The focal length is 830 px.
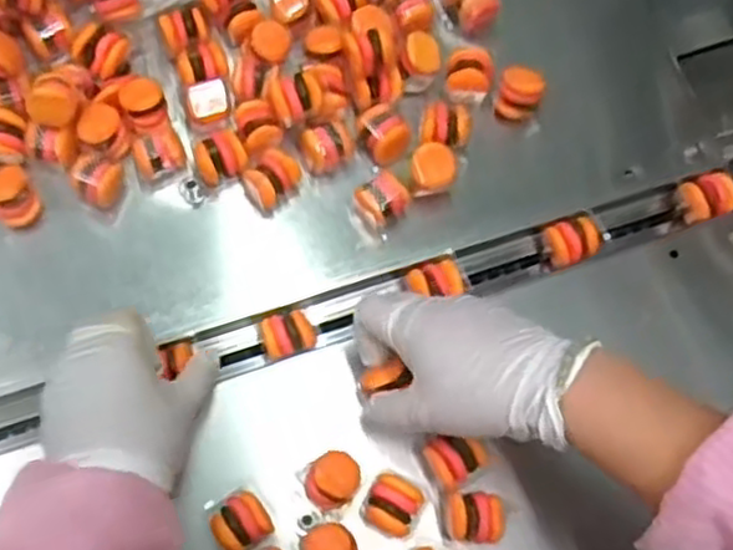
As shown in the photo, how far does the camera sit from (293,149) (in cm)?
55.8

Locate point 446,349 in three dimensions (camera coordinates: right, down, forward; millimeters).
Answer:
(40, 39, 437)

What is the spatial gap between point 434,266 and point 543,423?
170mm

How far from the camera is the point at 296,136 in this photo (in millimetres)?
560

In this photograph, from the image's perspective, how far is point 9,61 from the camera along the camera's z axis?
0.520m

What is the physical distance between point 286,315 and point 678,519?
25.4cm

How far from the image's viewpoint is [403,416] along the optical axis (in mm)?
449

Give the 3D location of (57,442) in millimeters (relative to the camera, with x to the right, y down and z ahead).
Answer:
(-165, 89, 424)

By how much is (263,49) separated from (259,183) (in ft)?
0.316

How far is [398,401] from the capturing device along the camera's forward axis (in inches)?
17.73

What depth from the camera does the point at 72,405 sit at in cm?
42.9

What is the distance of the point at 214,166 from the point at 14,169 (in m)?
0.128

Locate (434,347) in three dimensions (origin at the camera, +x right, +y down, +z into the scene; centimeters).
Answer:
(3.5, 3.9, 43.9)

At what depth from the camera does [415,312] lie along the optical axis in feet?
1.479

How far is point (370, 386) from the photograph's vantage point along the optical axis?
49.2 centimetres

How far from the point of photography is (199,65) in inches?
21.85

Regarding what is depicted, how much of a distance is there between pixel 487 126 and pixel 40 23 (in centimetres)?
30.4

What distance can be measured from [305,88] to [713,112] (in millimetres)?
302
